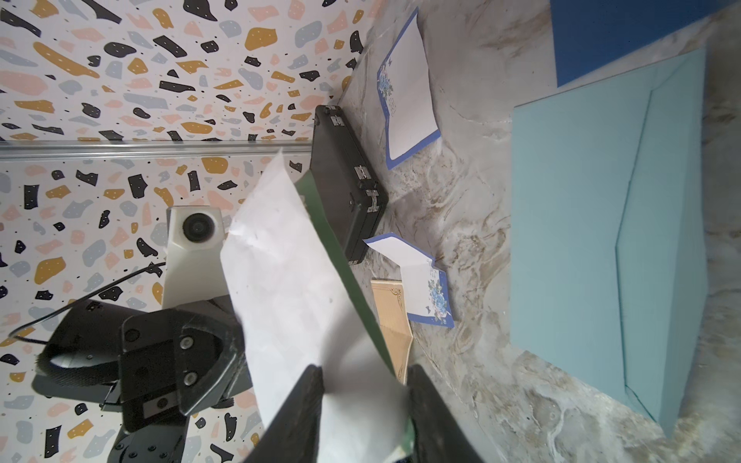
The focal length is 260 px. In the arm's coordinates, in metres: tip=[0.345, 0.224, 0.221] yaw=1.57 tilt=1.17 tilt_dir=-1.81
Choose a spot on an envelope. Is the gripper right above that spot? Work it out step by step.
Envelope: pixel (611, 267)
Going straight down, the gripper lands at: (366, 378)
Error right in the image: about -0.019 m (as if seen from straight overhead; perspective puts the point's pixel right of the landing spot)
Error up in the image: about 0.002 m
Image right, in the arm's axes = (cos(yaw), sin(yaw)) = (cos(1.57), sin(1.57)) = (0.001, 1.000)
Image up, in the arm's axes = (-sin(yaw), cos(yaw)) = (-1.000, 0.001)
Move = error right * image right + error up * image up = -0.019 * (0.001, 1.000) + 0.002 * (-1.000, 0.001) = (-0.002, -0.019) m
Target = tip + move = (0.345, 0.224) + (-0.002, -0.019) = (0.343, 0.205) m
Length of the move = sqrt((-0.002)^2 + (-0.019)^2) = 0.019 m
Lined up (within 0.02 m)? 0.019 < 0.02, so yes
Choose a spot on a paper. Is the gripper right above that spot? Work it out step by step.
Paper: pixel (413, 130)
Going straight down, the gripper lands at: (366, 378)
Error right in the image: about -0.263 m (as if seen from straight overhead; perspective puts the point's pixel right of the landing spot)
Error up in the image: about 0.113 m
Image right, in the arm's axes = (cos(yaw), sin(yaw)) = (cos(1.57), sin(1.57)) = (0.001, 1.000)
Image up, in the arm's axes = (-sin(yaw), cos(yaw)) = (-1.000, 0.001)
Move = error right * image right + error up * image up = -0.263 * (0.001, 1.000) + 0.113 * (-1.000, 0.001) = (-0.113, -0.263) m
Target = tip + move = (0.345, 0.224) + (-0.113, -0.263) = (0.232, -0.039) m
Length of the move = sqrt((-0.113)^2 + (-0.263)^2) = 0.286 m
Lined up (within 0.02 m)? 0.286 >= 0.02, so no
